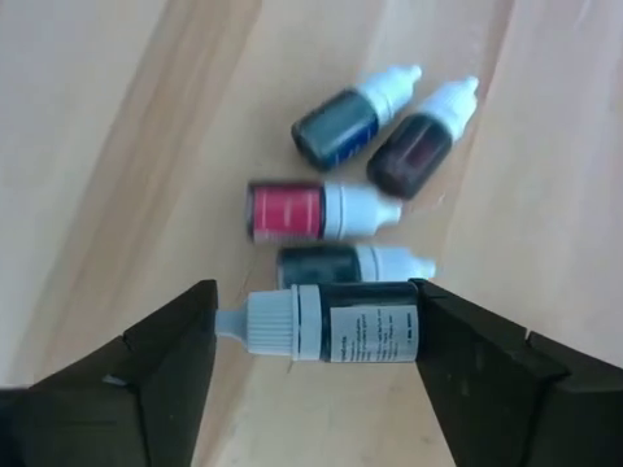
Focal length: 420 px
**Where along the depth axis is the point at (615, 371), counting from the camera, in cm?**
6.8cm.

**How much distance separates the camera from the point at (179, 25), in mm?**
152mm.

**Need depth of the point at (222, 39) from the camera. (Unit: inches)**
6.0in.

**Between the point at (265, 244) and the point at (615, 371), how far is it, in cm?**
9.6cm.

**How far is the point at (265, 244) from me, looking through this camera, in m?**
0.140m.

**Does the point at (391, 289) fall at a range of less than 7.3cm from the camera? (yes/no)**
No.

